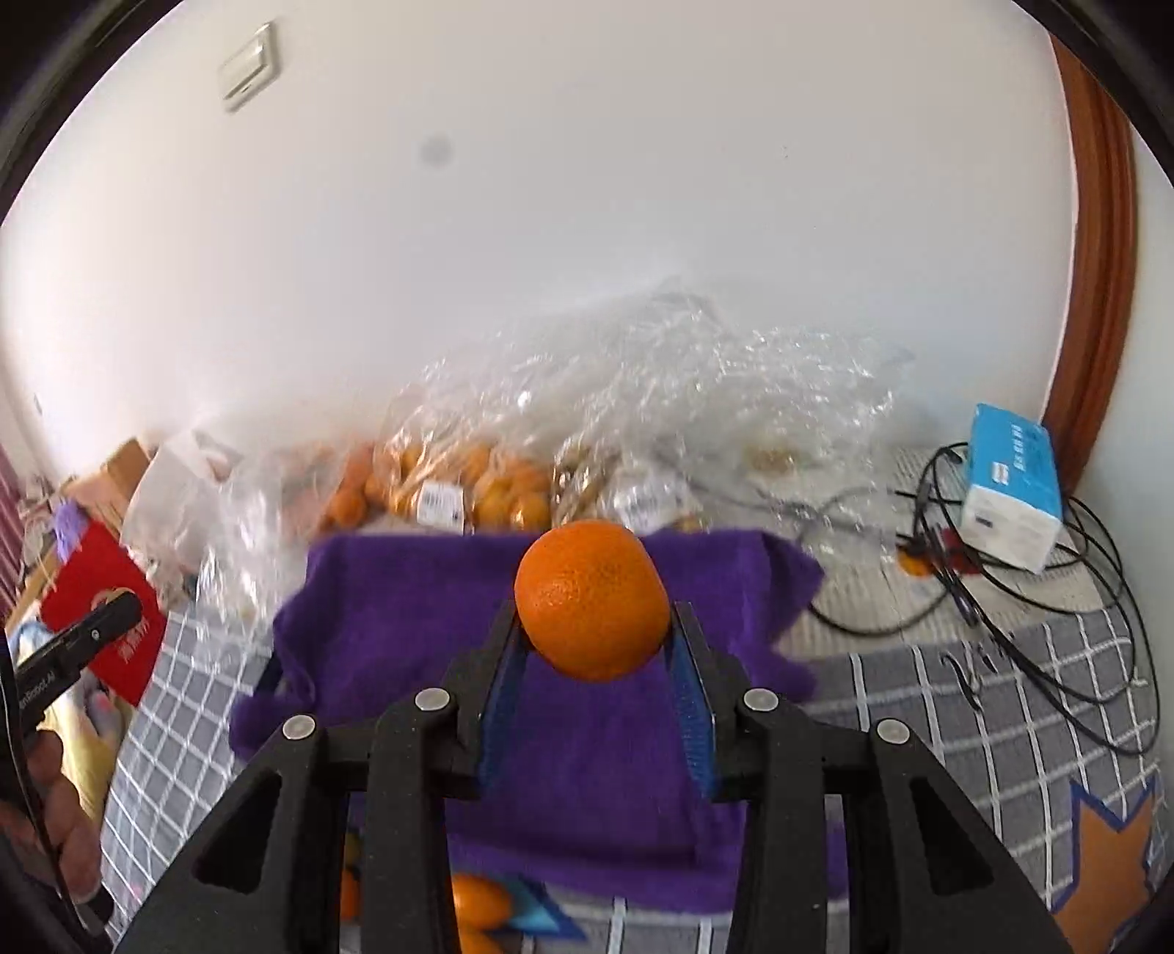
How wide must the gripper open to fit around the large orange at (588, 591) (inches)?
1.3 in

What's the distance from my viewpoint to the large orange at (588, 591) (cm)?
10.1 cm

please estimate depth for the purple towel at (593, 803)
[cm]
19.5 cm

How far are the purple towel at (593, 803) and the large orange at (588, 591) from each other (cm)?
16.6 cm

